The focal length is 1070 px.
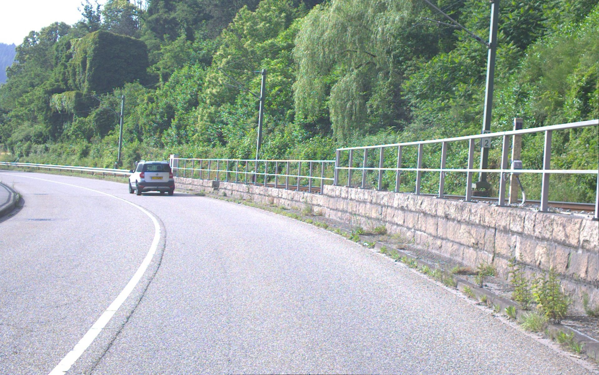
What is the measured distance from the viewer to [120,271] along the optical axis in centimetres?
1557

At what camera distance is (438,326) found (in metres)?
10.4

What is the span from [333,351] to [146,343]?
1618mm

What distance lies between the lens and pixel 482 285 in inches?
507

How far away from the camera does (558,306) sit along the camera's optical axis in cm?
999

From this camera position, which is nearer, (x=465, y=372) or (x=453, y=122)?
(x=465, y=372)

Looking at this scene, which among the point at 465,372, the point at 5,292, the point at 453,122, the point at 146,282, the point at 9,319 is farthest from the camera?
the point at 453,122

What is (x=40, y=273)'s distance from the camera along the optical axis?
15.0 metres

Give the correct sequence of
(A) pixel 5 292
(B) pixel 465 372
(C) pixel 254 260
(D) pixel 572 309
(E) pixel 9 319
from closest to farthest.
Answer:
(B) pixel 465 372 < (D) pixel 572 309 < (E) pixel 9 319 < (A) pixel 5 292 < (C) pixel 254 260

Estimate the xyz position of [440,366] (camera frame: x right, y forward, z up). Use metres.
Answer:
(1.10, 8.20, -1.39)

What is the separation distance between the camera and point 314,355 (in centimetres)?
862

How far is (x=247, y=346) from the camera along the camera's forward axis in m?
8.95

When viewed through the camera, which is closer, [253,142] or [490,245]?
[490,245]

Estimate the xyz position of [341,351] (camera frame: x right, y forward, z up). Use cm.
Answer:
(36, 883, -138)

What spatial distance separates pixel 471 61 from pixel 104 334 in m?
44.5

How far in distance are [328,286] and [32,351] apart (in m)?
5.62

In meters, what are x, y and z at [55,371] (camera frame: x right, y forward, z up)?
(-1.79, 7.88, -1.38)

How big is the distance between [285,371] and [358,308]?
12.6ft

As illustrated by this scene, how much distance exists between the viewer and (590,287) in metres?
11.0

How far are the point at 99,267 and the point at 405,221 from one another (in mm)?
7807

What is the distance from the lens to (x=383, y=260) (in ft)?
58.2

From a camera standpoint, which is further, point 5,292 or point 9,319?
point 5,292

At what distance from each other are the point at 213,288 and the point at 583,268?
465 cm
